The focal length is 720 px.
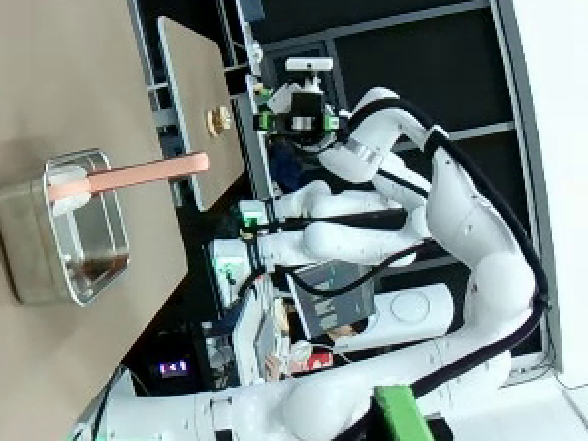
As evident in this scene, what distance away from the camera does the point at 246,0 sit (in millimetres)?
3981

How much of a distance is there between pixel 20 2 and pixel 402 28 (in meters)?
3.548

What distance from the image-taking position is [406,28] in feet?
13.126

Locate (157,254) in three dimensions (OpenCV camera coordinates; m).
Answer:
(-0.198, 0.050, 1.035)

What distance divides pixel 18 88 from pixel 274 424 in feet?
2.096

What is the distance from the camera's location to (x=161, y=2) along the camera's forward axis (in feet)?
13.375

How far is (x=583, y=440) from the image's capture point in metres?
3.668

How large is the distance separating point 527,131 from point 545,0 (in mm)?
754

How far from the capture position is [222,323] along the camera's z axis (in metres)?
2.092

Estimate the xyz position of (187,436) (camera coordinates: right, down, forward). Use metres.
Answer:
(-0.155, 0.330, 1.054)

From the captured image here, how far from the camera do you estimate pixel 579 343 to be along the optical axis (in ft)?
13.844

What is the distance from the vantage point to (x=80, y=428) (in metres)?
0.976

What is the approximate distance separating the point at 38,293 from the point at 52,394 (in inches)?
4.06

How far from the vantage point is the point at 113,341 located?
0.784m

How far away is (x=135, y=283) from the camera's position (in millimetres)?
904

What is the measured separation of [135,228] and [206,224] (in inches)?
45.57

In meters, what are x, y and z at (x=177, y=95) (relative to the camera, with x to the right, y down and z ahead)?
(-0.326, -0.355, 2.000)
